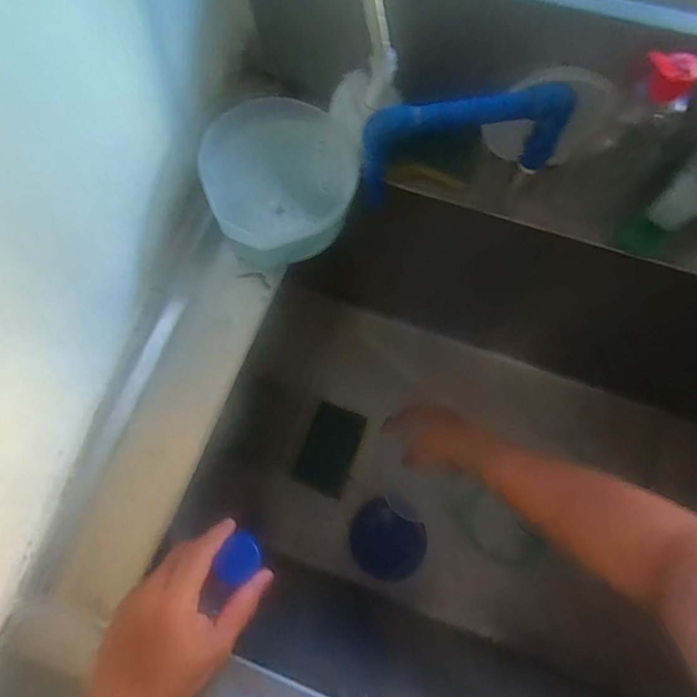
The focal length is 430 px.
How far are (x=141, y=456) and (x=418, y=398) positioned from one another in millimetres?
529

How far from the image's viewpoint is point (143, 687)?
0.288 metres

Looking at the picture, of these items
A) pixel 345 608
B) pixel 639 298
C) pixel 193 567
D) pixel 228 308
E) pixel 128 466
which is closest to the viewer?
pixel 193 567

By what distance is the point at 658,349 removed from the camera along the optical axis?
695mm

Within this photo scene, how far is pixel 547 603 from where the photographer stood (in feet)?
2.509

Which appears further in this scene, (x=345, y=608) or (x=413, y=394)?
(x=413, y=394)

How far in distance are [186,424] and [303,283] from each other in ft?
1.478

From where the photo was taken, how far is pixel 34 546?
1.126 ft

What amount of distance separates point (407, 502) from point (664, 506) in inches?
16.73

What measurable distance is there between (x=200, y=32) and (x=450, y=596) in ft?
2.738

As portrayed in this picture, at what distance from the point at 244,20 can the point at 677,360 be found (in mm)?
751

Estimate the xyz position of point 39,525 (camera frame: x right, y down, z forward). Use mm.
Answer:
(-248, 142, 345)

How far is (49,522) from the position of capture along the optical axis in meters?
0.352

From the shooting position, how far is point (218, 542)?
339 mm

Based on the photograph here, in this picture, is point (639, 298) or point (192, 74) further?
point (639, 298)

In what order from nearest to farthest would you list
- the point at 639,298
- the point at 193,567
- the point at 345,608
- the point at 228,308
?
the point at 193,567, the point at 228,308, the point at 345,608, the point at 639,298

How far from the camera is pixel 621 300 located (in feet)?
2.338

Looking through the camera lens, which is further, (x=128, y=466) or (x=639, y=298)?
(x=639, y=298)

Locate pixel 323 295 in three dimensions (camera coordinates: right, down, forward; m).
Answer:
(-0.047, -0.100, 0.808)

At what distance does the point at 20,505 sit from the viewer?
0.328 metres

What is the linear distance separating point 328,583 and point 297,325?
1.419 feet

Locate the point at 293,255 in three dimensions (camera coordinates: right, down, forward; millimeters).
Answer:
(-56, -96, 441)

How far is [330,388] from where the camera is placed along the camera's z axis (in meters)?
0.817
